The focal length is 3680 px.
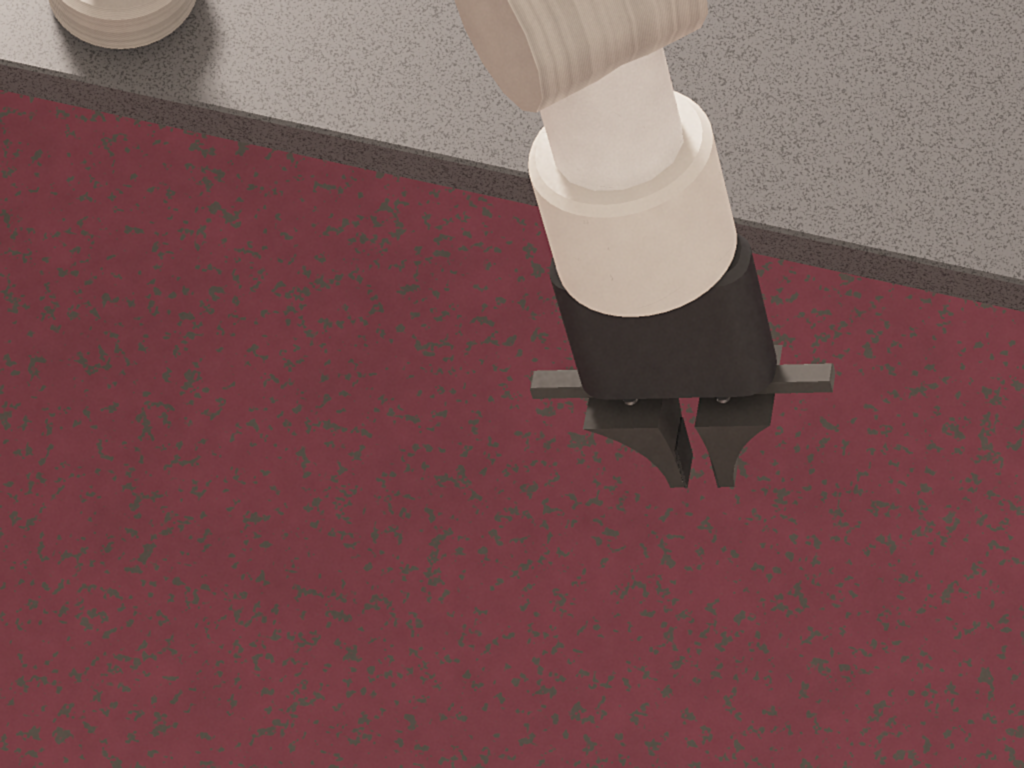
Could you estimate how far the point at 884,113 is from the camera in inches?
72.04

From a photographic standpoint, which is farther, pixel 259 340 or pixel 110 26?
pixel 259 340

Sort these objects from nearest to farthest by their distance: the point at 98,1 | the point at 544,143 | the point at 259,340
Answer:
the point at 544,143
the point at 98,1
the point at 259,340

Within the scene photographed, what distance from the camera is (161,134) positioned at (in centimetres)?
273.8

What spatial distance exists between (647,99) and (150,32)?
0.665 meters

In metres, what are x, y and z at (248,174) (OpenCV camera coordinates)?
(-0.195, -0.155, 2.725)

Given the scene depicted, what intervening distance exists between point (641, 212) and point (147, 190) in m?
1.531

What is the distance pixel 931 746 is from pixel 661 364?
4.215 feet

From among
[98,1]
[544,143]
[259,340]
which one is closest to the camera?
[544,143]

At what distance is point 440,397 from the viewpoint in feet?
8.684

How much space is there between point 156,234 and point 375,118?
900mm

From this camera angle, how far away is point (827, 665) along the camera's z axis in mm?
2562

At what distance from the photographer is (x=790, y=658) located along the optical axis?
8.410 ft

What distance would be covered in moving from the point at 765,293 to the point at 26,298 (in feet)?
1.765

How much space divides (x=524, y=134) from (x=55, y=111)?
3.251ft

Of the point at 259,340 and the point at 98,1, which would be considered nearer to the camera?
the point at 98,1

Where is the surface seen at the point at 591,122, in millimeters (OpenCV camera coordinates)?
(26, -85, 1203)

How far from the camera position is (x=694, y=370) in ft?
4.264

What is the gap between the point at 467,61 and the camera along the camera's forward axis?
6.029 ft

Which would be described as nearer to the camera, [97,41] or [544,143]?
[544,143]

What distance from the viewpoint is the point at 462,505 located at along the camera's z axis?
102.73 inches

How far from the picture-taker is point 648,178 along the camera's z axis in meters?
1.224

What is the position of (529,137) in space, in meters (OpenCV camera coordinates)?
(0.009, -0.122, 1.819)
